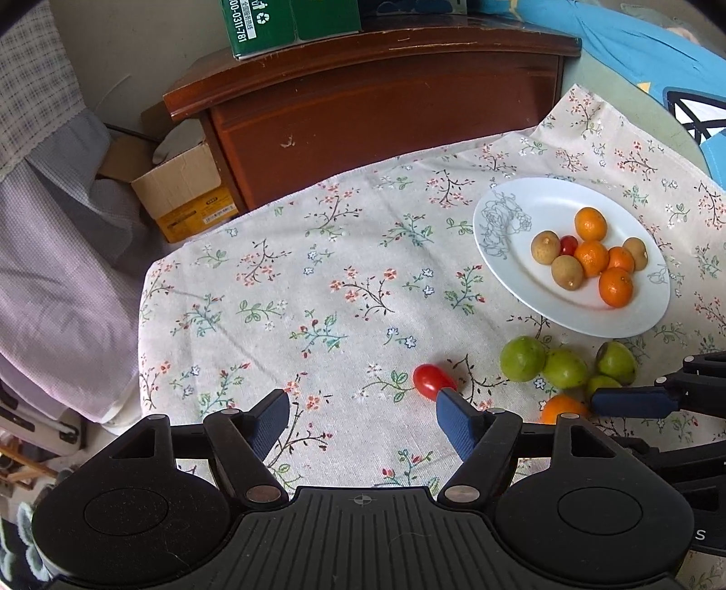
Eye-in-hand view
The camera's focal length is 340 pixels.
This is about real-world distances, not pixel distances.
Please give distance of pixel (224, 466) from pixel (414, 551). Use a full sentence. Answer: The segment joining pixel (224, 466) and pixel (414, 551) has a length of 4.9 cm.
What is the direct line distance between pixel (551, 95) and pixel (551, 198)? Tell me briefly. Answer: Straight-line distance, pixel (551, 95) to pixel (551, 198): 19.5 cm.
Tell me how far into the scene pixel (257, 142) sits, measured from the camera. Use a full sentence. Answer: From where the picture was taken, pixel (257, 142) is about 29.0 cm away.
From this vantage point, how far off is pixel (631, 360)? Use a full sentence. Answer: In camera coordinates, pixel (631, 360) has a depth of 17.9 cm.
